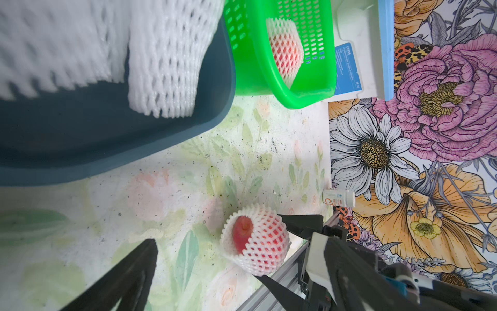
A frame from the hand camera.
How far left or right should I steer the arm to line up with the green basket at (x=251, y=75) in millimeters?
8 millimetres to the right

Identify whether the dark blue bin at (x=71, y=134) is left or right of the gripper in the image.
left

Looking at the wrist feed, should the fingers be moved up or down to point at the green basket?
up

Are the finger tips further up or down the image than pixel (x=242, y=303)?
up

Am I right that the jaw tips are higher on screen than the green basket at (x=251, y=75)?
no

